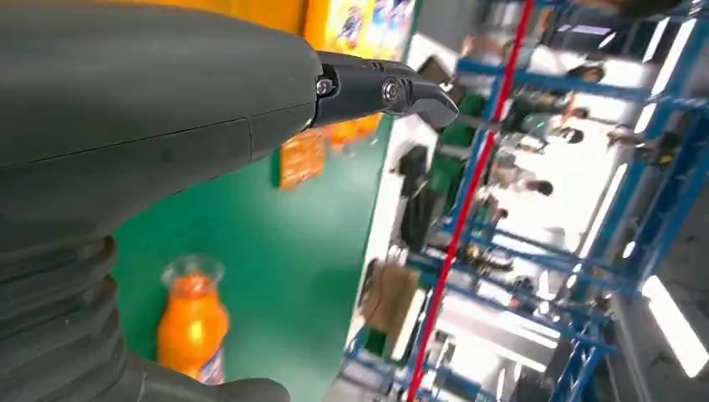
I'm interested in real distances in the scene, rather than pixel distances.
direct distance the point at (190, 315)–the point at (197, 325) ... 0.014m.
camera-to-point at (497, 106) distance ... 2.025m.
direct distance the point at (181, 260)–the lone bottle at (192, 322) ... 0.071m.
